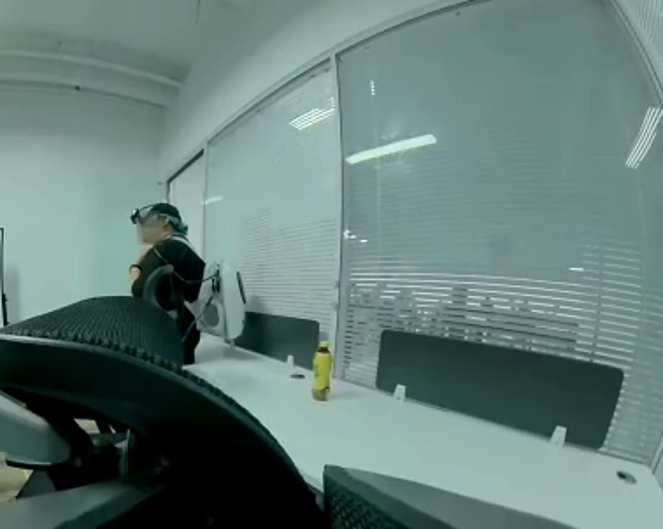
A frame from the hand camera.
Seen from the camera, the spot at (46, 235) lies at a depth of 1.70 m.
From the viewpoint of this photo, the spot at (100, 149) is 2.22 m away.
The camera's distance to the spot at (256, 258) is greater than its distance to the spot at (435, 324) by 0.61 m.
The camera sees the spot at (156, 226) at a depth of 1.23 m.
